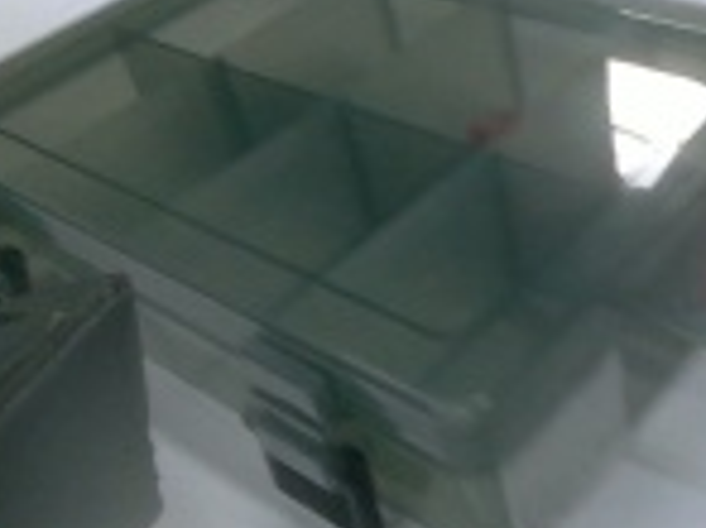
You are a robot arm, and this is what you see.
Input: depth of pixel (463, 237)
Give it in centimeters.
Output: 20 centimeters
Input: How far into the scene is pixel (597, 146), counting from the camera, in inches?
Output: 9 inches
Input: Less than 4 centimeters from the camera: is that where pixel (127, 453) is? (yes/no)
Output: no
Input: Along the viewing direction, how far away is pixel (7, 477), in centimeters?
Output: 8 centimeters
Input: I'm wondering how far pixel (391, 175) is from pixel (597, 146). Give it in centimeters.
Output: 5 centimeters
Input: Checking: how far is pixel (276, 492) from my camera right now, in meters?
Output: 0.22 meters
